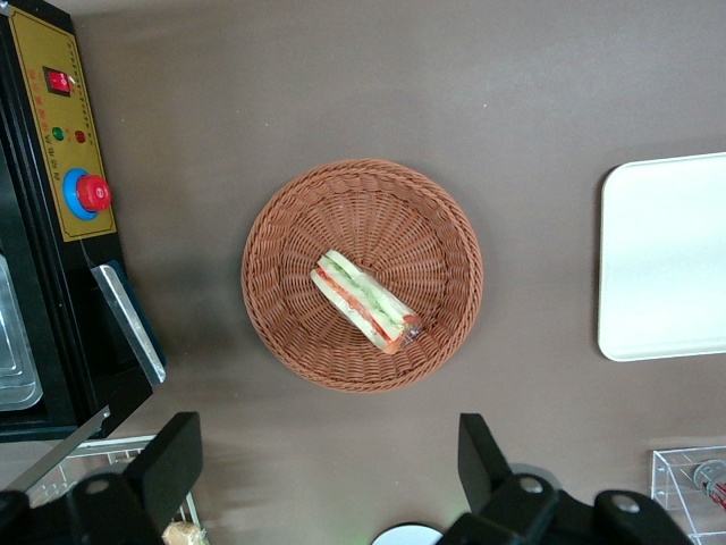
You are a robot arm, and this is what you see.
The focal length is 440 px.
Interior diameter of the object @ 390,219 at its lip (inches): 10.7
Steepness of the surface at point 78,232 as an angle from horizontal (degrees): 89
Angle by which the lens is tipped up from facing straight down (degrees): 15
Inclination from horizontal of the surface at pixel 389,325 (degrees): 38
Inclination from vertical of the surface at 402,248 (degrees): 88
